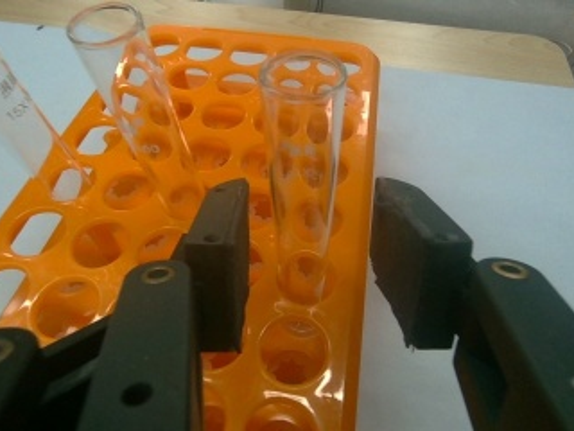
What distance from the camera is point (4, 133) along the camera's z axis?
0.110 meters

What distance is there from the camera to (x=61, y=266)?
12.0 cm

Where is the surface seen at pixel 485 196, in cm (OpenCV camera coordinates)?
(10.3, -1.0, 20.3)

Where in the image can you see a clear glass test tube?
[304,171]

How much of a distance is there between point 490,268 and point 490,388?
2.1cm

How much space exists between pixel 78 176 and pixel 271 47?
111 mm

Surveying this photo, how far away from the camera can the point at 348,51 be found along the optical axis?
190 millimetres

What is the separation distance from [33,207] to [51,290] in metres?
0.035

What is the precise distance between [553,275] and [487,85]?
138 millimetres

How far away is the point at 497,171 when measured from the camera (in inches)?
8.39

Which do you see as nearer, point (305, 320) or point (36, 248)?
point (305, 320)

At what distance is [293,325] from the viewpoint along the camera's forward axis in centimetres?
11.1

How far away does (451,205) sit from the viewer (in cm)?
20.0

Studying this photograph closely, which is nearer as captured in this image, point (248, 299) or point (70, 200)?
point (248, 299)

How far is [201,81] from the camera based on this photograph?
0.588 feet

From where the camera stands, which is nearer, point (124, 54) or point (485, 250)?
point (124, 54)

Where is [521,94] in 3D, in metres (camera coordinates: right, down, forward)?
(0.151, -0.078, 0.251)

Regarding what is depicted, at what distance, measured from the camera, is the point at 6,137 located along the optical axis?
111 millimetres
